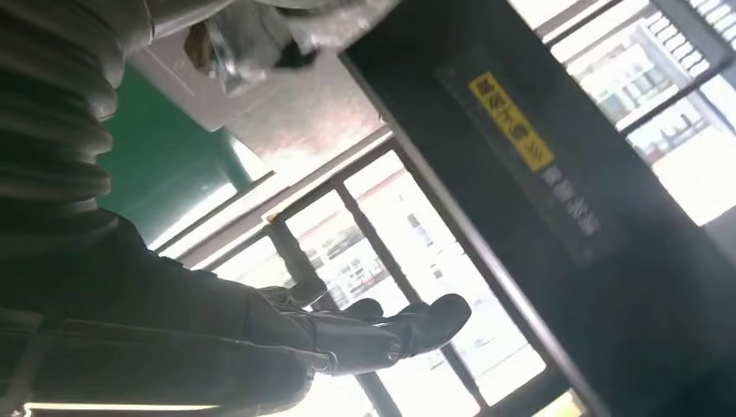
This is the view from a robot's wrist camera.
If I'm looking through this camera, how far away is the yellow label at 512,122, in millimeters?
245 millimeters
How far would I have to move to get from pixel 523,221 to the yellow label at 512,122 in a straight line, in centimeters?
6.6 centimeters
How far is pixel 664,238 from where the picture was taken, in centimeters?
22.9 centimeters
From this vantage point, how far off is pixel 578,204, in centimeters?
23.8 centimeters
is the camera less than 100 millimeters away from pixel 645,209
No
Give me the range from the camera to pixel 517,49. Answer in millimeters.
243 millimeters
